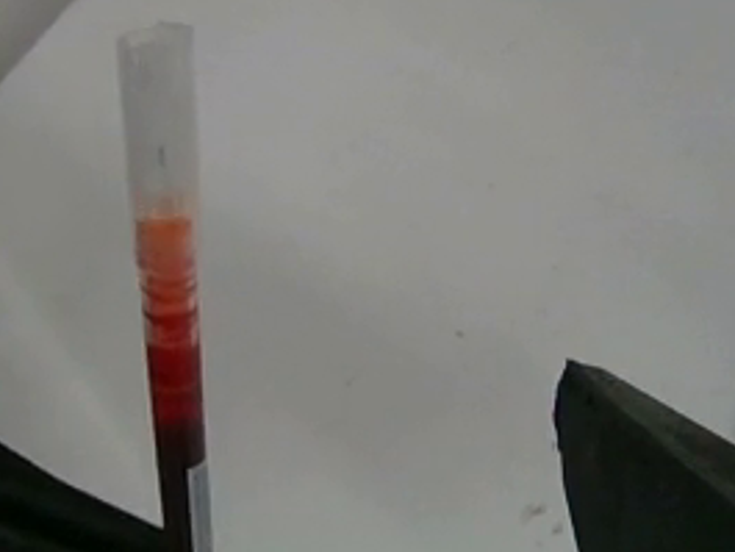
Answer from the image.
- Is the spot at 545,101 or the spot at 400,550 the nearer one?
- The spot at 400,550.
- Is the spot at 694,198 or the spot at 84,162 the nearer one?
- The spot at 694,198.
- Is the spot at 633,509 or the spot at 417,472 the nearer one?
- The spot at 633,509.
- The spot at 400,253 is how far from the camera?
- 51.1cm.
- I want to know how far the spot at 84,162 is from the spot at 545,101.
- 30.6cm.
